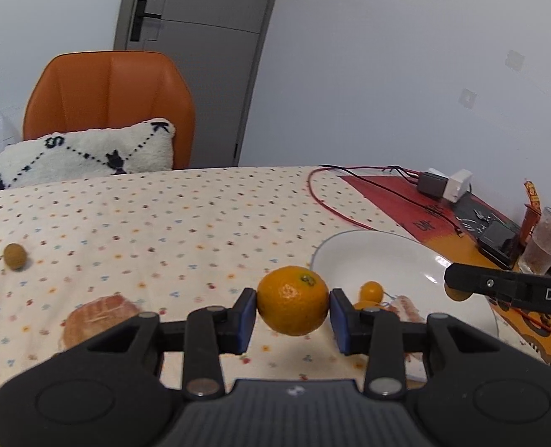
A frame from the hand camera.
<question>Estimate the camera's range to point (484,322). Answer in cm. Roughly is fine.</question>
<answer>About 26 centimeters</answer>
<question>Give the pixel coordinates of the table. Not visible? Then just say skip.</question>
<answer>(140,210)</answer>
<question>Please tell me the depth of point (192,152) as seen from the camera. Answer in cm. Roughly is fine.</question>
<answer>About 190 centimeters</answer>
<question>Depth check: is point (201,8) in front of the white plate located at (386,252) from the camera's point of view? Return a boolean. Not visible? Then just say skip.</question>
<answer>False</answer>
